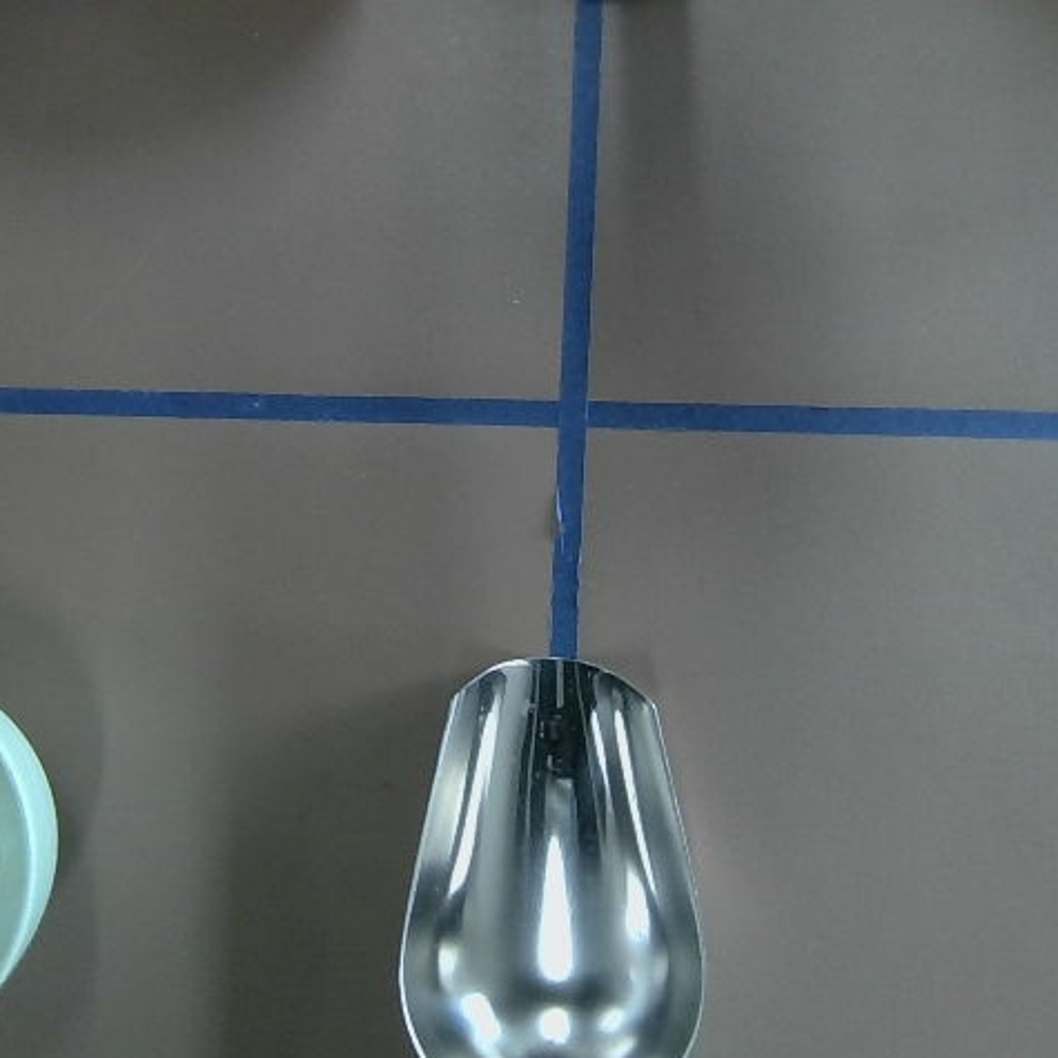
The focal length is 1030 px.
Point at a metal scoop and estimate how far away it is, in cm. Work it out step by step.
Position in the image: (553, 956)
Edge pixels: (417, 864), (689, 864)
Apparent size = 689 - 417 = 272 px
Physical size: about 9.2 cm
Depth = focal length * physical size / apparent size = 1030 * 9.2 / 272 = 34.8 cm
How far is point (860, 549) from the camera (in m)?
0.369
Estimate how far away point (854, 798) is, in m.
0.364
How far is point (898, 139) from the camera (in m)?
0.376
